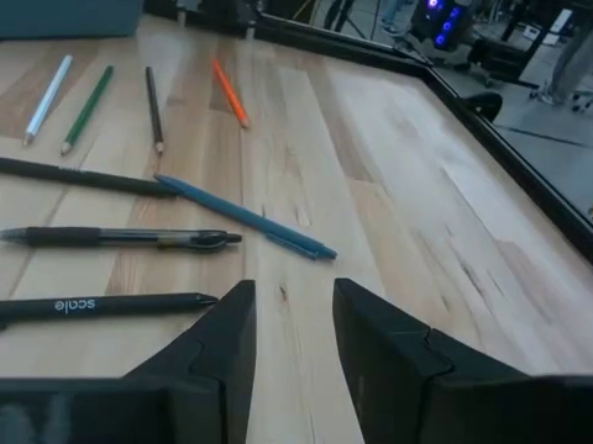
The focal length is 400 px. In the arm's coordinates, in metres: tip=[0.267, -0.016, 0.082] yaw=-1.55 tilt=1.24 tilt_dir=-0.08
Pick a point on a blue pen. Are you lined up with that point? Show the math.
Blue pen: at (282, 234)
Spot straight below the gripper: (216, 441)
Offset right in the image ≈ 0.035 m
Offset up in the image ≈ 0.138 m
Image right, in the arm's axes = (cos(yaw), sin(yaw)) = (cos(-1.55), sin(-1.55)) = (0.021, -1.000)
Image up, in the arm's axes = (-sin(yaw), cos(yaw)) = (1.000, 0.021)
Move = offset right * image right + offset up * image up = 0.035 * (0.021, -1.000) + 0.138 * (1.000, 0.021) = (0.139, -0.032) m
New position = tip + move = (0.267, -0.016) + (0.139, -0.032) = (0.406, -0.048) m
Length of the move = sqrt(0.139^2 + (-0.032)^2) = 0.143 m
Lined up (within 0.02 m)? 0.143 >= 0.02, so no
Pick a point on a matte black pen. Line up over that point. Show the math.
Matte black pen: at (37, 236)
Spot straight below the gripper: (216, 441)
Offset right in the image ≈ -0.112 m
Offset up in the image ≈ 0.095 m
Image right, in the arm's axes = (cos(yaw), sin(yaw)) = (cos(-1.55), sin(-1.55)) = (0.021, -1.000)
Image up, in the arm's axes = (-sin(yaw), cos(yaw)) = (1.000, 0.021)
Move = offset right * image right + offset up * image up = -0.112 * (0.021, -1.000) + 0.095 * (1.000, 0.021) = (0.093, 0.114) m
New position = tip + move = (0.267, -0.016) + (0.093, 0.114) = (0.360, 0.098) m
Length of the move = sqrt(0.093^2 + 0.114^2) = 0.147 m
Lined up to begin with (within 0.02 m)? 0.147 >= 0.02, so no
